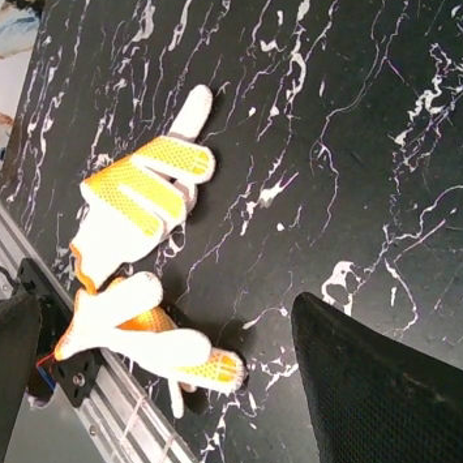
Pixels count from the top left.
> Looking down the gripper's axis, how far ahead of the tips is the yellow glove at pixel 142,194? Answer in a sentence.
For the fingertips to be even with the yellow glove at pixel 142,194, the arm must advance 9.2 in.
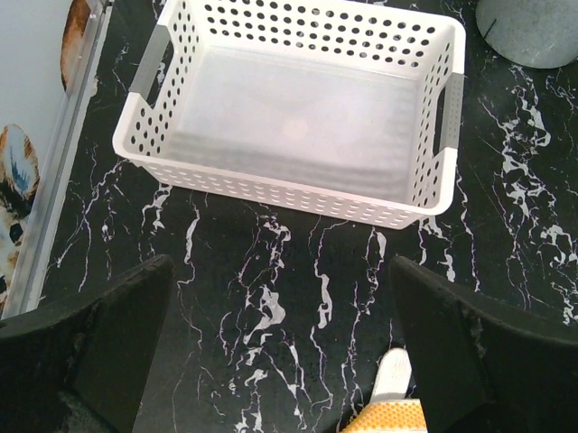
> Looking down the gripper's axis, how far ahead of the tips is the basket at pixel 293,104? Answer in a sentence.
For the fingertips to be even with the basket at pixel 293,104, the arm must advance 11.2 in.
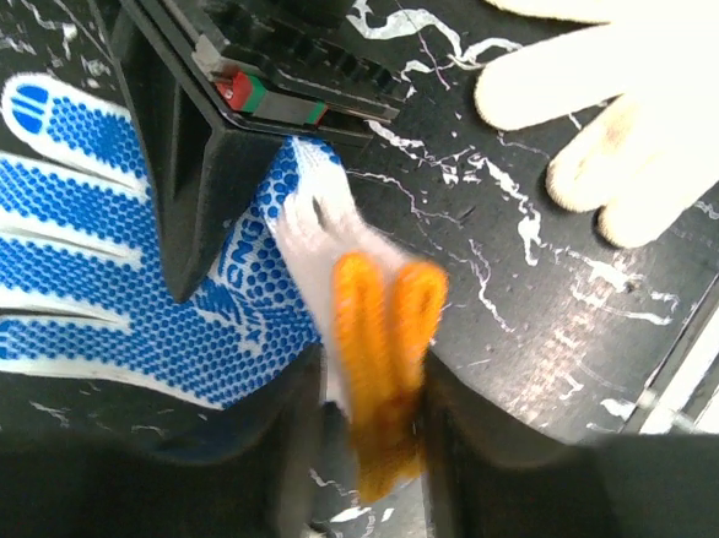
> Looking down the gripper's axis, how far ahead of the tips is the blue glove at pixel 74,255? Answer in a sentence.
For the fingertips to be even with the blue glove at pixel 74,255, the arm must advance 2.2 in.
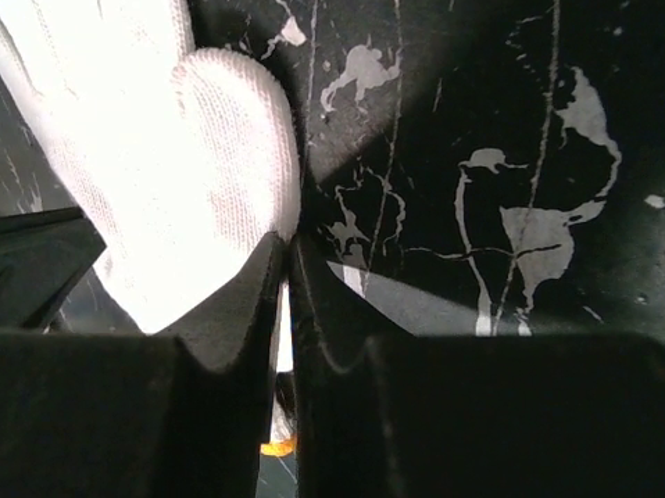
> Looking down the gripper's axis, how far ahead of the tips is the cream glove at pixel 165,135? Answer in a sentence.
For the fingertips to be even with the cream glove at pixel 165,135, the arm must advance 0.8 in.
